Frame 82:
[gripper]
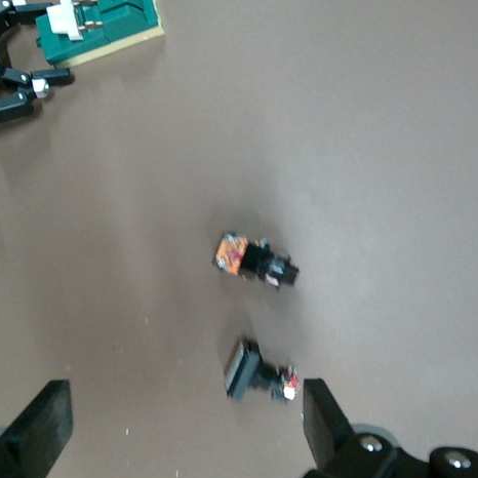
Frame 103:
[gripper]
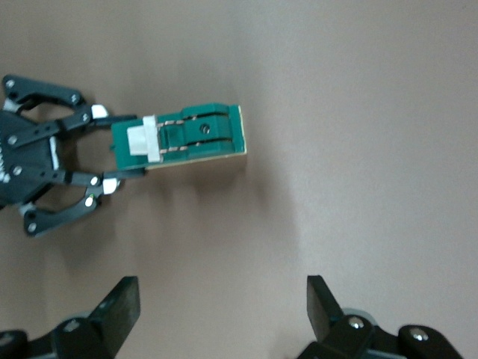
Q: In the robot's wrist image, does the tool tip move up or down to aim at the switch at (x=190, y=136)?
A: up
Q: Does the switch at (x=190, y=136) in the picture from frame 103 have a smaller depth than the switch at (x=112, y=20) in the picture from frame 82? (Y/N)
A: Y
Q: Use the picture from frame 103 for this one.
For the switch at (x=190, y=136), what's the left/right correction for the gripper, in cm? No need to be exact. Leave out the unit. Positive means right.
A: -3
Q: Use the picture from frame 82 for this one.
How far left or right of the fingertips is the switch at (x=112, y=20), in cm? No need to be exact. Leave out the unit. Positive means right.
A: -8
